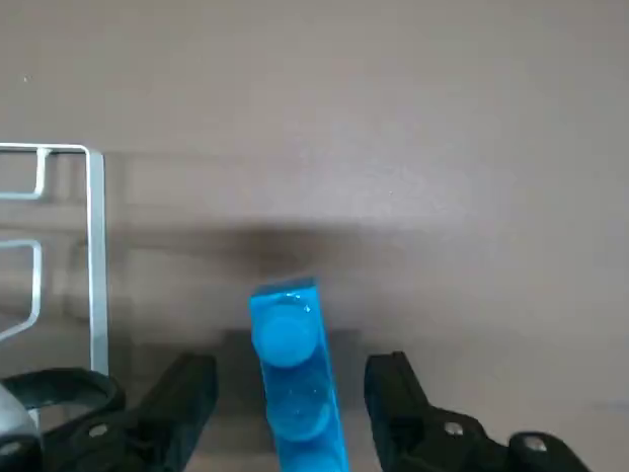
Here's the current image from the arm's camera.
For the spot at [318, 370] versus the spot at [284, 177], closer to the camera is the spot at [318, 370].
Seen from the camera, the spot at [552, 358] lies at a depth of 21cm.
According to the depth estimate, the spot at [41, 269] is 21cm from the camera.
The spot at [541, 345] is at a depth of 21cm.
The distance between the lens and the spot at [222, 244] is 21cm.
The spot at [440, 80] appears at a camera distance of 21cm.
